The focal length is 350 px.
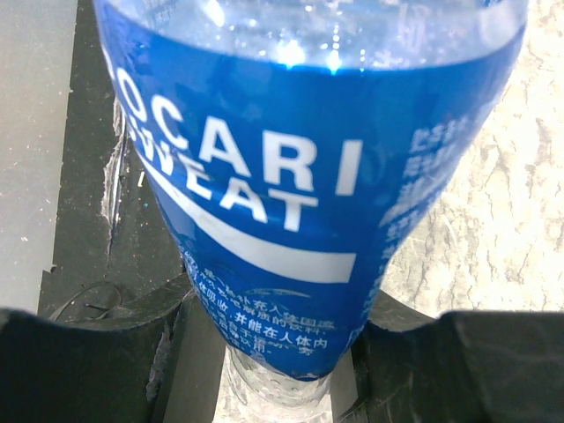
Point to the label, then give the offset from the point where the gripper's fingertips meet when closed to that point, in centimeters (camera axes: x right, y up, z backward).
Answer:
(282,176), offset (0.5, 2.3, 10.4)

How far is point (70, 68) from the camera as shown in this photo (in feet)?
0.877

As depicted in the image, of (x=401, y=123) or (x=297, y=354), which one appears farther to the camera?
(x=297, y=354)

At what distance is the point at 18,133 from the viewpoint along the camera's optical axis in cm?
28.1

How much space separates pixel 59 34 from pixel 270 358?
0.311 m

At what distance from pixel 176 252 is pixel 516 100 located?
9.67 inches

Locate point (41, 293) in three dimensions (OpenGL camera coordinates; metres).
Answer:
(-0.204, -0.069, -0.283)

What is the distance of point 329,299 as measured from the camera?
0.197 ft

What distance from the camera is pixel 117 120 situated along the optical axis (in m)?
0.259

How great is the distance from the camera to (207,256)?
6.1 cm

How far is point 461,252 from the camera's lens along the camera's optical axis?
21.5cm

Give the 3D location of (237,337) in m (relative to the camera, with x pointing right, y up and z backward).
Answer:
(-0.011, -0.028, -0.076)

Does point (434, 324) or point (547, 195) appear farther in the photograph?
point (547, 195)

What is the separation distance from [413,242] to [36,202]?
11.55 inches

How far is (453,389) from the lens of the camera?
0.101 ft

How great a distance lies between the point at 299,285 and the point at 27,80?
1.073 feet

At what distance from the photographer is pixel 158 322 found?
7.0 centimetres

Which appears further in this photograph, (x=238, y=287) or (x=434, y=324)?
(x=238, y=287)
